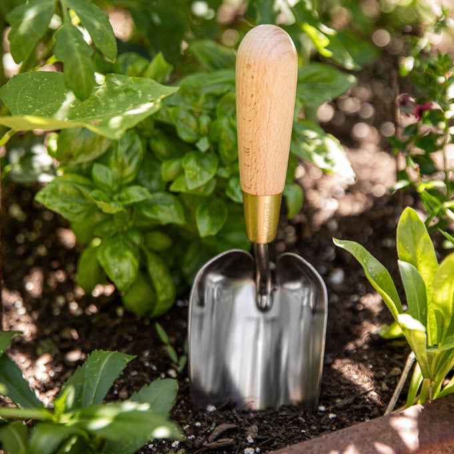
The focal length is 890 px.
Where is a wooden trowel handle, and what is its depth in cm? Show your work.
Location: (264, 123)
Endpoints: (260, 241), (268, 25)
Apparent span = sqrt((268 - 260)^2 + (241 - 25)^2) = 216 px
Physical span: about 11.7 cm
Depth = focal length * physical span / apparent span = 890 * 11.7 / 216 = 48.2 cm
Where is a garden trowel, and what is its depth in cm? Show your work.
Location: (247, 290)
Endpoints: (252, 407), (268, 25)
Apparent span = sqrt((268 - 252)^2 + (407 - 25)^2) = 382 px
Physical span: about 24.1 cm
Depth = focal length * physical span / apparent span = 890 * 24.1 / 382 = 56.1 cm
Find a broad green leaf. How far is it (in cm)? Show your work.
Location: (124, 422)
Endpoints: (71, 418), (177, 428)
Apparent span = sqrt((177 - 71)^2 + (428 - 418)^2) = 106 px
Physical span: about 5.1 cm
Depth = focal length * physical span / apparent span = 890 * 5.1 / 106 = 42.8 cm
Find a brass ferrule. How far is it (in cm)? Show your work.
Location: (262, 217)
Endpoints: (261, 244), (262, 195)
Apparent span = sqrt((262 - 261)^2 + (244 - 195)^2) = 49 px
Physical span: about 2.9 cm
Depth = focal length * physical span / apparent span = 890 * 2.9 / 49 = 52.7 cm
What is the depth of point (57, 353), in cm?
60.5
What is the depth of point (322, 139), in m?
0.59
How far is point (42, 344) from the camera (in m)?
0.61
